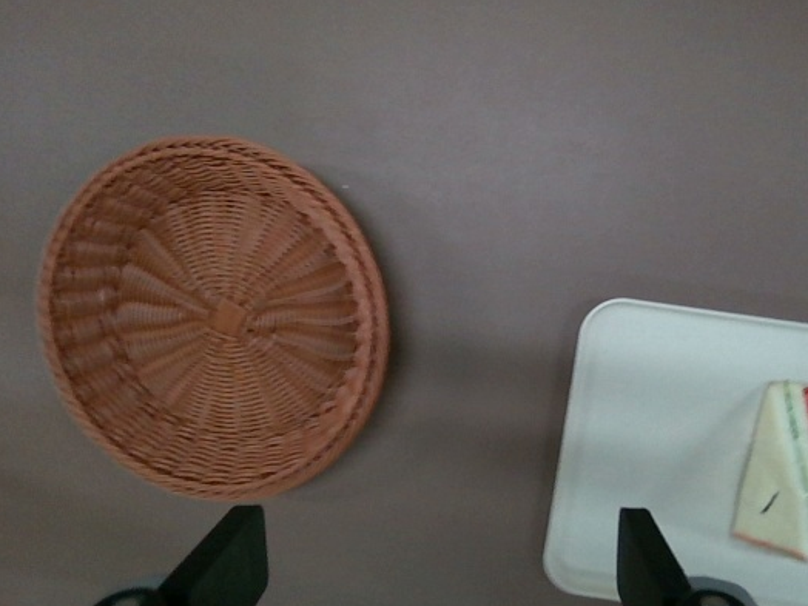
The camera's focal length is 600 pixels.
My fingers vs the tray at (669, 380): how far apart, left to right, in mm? Best guess: 165 mm to the right.
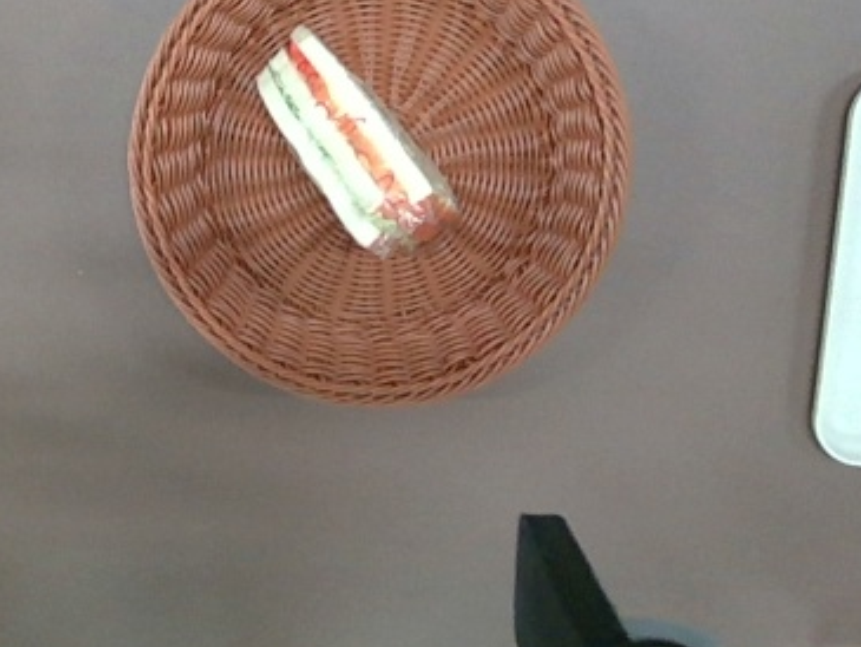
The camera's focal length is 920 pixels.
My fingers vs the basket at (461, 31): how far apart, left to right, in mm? Best guess: 100 mm to the right.
